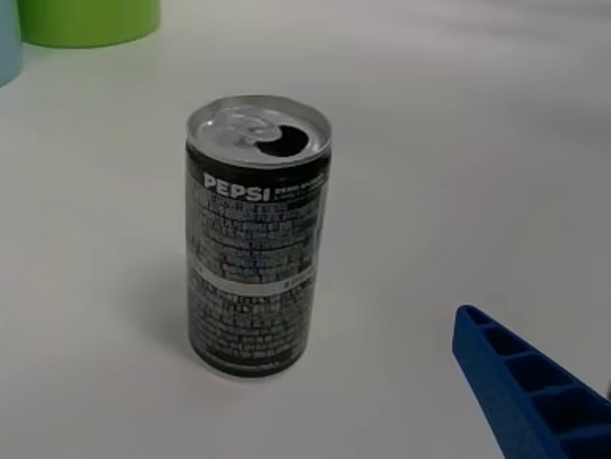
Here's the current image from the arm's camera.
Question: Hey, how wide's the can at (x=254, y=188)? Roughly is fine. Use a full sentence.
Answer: The can at (x=254, y=188) is approximately 0.05 metres in width.

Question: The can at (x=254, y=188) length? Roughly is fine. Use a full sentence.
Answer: The maximum extent of the can at (x=254, y=188) is roughly 0.11 metres.

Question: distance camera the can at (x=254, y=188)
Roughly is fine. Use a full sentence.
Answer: The can at (x=254, y=188) lies at roughly 0.21 metres from the camera.

